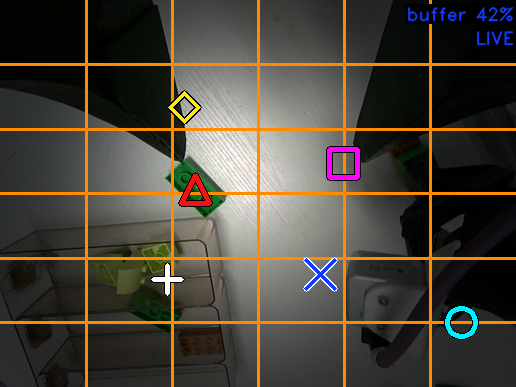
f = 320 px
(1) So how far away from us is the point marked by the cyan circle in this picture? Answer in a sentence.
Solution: The depth is 40.7 centimetres.
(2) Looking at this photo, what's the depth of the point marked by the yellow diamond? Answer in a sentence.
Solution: The point marked by the yellow diamond sits about 33.6 centimetres away.
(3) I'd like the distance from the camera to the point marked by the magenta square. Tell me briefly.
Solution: Around 35.0 centimetres.
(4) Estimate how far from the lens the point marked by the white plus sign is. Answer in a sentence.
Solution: It's 39.3 centimetres away.
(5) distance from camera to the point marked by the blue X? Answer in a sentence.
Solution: Its depth is about 39.1 centimetres.
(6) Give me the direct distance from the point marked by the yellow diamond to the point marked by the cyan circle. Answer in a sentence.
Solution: That's roughly 43.7 centimetres.
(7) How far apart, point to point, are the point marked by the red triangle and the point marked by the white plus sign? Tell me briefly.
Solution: Roughly 12.5 centimetres.
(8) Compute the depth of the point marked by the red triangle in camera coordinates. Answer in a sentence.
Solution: I'd estimate 35.8 centimetres.
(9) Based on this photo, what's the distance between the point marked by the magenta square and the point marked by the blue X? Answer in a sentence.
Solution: I'd say 14.1 centimetres.
